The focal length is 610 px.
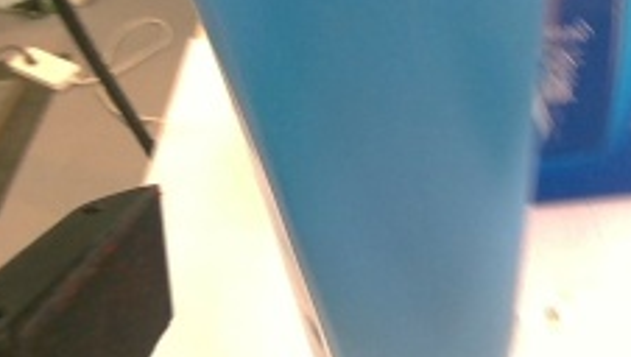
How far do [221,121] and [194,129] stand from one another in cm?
2.2

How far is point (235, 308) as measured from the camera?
1.181ft

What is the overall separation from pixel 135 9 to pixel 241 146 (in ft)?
5.53

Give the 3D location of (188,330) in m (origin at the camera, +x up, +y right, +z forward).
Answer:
(-0.087, -0.071, 0.355)

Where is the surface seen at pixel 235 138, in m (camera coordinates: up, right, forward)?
(0.030, -0.058, 0.464)

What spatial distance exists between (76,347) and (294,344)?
27.6cm

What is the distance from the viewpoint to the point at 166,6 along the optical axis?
196.2 cm

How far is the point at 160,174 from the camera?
0.45m

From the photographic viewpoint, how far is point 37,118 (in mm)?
1643

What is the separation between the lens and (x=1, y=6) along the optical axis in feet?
6.76

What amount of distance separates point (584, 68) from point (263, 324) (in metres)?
0.22

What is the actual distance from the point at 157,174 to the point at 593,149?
295 millimetres

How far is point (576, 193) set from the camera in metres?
0.36

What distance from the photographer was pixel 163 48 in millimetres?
1794

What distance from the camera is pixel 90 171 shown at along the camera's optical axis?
1466 mm

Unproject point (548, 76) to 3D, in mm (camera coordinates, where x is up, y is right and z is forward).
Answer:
(52, 118, 297)

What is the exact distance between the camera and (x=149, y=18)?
6.332 ft

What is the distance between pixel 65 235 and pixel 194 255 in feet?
1.04
